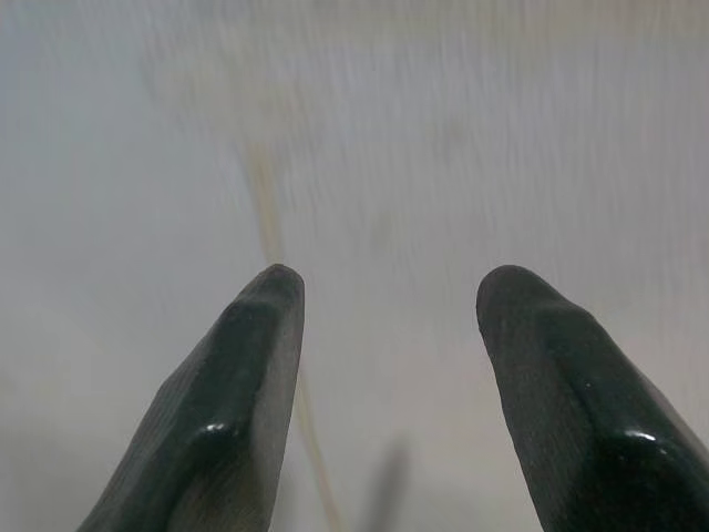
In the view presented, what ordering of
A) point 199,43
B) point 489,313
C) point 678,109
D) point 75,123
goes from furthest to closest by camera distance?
point 75,123, point 199,43, point 678,109, point 489,313

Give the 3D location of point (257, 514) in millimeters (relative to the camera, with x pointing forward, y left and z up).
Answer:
(68, 15, -38)

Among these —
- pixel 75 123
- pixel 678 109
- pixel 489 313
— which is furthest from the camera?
pixel 75 123

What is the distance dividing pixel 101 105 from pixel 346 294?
0.117 meters

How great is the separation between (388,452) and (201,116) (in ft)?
0.629

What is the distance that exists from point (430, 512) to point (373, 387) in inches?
4.33

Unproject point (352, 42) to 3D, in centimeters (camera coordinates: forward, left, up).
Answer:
(13.5, 0.1, 6.5)

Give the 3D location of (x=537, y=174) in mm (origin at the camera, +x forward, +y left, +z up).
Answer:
(144, -58, 27)

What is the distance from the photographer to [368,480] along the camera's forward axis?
0.265 metres

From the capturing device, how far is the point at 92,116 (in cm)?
16.9

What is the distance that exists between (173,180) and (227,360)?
13.4cm

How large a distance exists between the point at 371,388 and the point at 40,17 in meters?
0.195

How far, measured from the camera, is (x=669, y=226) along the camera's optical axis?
14.4 cm

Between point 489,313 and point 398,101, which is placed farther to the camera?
point 398,101

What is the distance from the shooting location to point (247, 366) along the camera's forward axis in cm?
6.4

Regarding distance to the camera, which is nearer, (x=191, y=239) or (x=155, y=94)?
(x=155, y=94)

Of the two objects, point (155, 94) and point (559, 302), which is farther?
point (155, 94)

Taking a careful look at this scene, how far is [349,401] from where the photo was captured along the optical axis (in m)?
0.227

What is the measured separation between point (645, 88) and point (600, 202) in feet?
0.115

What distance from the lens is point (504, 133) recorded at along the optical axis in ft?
0.457

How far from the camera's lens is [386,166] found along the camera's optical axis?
15.5cm

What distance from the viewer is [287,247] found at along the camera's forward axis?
18.3cm

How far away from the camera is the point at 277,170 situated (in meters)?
0.166
